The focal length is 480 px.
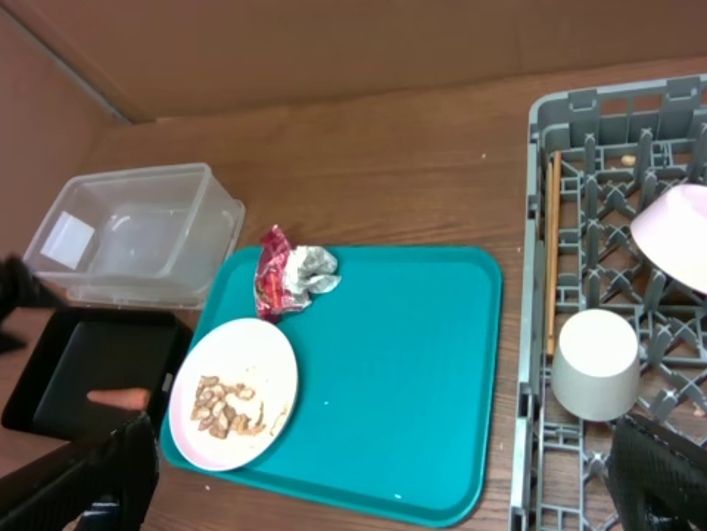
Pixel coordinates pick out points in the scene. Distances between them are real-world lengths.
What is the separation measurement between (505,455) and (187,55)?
0.80 meters

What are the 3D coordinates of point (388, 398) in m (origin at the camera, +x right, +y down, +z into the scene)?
(0.040, 0.150, 0.537)

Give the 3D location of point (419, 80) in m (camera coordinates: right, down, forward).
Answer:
(0.104, -0.292, 0.746)

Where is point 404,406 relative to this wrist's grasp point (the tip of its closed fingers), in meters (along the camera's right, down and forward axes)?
(0.051, 0.121, 0.430)

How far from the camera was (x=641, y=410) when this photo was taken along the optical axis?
42.7 cm

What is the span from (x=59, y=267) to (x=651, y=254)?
2.816 ft

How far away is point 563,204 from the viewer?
21.70 inches

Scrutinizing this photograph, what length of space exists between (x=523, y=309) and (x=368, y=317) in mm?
222

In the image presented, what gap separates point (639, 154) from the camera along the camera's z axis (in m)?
0.48

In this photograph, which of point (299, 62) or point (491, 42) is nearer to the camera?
point (491, 42)

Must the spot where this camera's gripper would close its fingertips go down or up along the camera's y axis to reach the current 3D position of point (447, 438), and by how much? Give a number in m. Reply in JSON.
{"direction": "down", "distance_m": 0.146}

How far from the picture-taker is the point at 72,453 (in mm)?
76

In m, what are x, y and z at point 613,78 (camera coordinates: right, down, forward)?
(0.351, -0.251, 0.618)

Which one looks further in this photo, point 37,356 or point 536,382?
point 37,356

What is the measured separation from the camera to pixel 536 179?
0.49 metres

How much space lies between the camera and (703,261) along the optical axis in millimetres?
375

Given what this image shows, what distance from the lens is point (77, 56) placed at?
93.3cm

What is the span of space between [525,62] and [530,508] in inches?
22.41

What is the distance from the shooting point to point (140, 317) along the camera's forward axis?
29.19 inches

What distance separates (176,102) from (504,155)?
675 millimetres

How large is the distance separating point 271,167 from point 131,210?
0.28m

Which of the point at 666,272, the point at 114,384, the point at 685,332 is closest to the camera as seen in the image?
the point at 666,272

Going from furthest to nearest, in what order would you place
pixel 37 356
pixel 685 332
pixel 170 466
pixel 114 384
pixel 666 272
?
pixel 37 356, pixel 114 384, pixel 170 466, pixel 685 332, pixel 666 272

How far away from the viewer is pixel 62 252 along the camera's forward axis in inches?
32.48

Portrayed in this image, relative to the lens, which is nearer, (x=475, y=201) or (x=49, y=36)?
(x=475, y=201)

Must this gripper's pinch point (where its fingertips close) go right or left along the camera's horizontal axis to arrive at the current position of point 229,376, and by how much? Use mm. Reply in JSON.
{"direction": "left", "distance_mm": 164}

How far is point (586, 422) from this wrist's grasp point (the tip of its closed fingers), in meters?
0.42
